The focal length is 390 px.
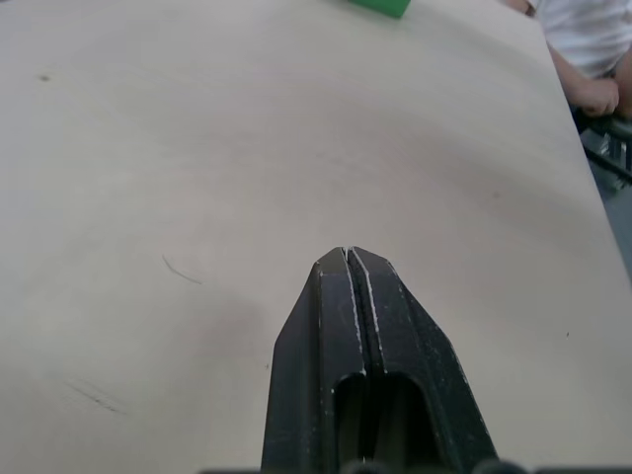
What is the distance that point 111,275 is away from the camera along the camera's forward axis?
0.474 ft

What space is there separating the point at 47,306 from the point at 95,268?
0.065 feet

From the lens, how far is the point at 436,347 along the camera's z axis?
65 mm

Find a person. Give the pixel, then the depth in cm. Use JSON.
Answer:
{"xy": [592, 59], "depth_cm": 98.8}

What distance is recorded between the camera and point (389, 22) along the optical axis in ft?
1.325

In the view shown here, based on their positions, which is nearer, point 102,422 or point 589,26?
point 102,422

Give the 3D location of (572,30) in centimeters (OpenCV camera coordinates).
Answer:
(66.5, -51.9, 99.0)

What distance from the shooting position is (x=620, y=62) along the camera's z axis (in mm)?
983

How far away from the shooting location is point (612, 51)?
0.983m

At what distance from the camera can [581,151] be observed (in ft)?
1.090

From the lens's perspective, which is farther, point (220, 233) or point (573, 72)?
point (573, 72)

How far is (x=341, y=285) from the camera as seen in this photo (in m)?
0.073

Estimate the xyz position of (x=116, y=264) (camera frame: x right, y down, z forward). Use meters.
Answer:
(-0.075, 0.012, 0.148)

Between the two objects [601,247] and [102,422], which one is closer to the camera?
[102,422]

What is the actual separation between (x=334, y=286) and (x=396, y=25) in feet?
1.337

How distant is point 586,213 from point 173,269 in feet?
0.898

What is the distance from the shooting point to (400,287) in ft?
0.241
